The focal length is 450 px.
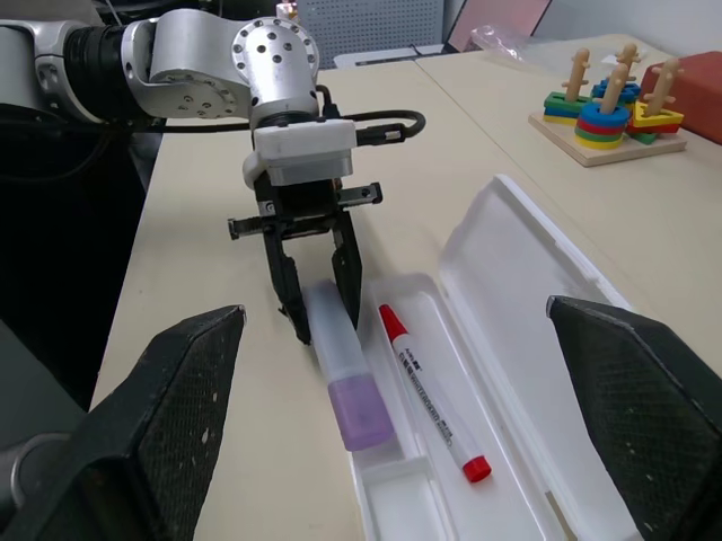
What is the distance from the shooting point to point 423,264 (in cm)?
37.0

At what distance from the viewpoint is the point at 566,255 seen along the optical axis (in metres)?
0.22

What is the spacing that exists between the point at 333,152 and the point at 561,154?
14.78 inches

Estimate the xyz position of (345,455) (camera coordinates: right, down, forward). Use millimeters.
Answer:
(-6, 106, 256)

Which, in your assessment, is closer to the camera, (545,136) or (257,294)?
(257,294)

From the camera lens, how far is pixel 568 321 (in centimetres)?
9.4

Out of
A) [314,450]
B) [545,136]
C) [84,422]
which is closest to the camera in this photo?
[84,422]

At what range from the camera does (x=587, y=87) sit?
0.64 m

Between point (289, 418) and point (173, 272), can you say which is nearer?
point (289, 418)

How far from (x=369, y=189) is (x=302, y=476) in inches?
7.08

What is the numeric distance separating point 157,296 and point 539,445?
0.968 feet

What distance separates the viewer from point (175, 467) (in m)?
0.07

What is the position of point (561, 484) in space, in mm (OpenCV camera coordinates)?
(101, 104, 218)

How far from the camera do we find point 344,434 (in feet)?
0.76

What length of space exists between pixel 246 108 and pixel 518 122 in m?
0.40

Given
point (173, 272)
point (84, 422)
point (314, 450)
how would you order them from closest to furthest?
point (84, 422), point (314, 450), point (173, 272)

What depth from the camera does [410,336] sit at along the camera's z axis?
29.9cm

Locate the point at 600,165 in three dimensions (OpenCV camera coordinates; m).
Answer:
(0.265, -0.117, 0.477)

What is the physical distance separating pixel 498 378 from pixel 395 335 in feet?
0.23

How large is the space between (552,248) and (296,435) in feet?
0.59

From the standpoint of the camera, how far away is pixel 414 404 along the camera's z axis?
273 mm

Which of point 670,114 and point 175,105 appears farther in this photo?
point 670,114

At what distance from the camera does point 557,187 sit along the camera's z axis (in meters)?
0.45
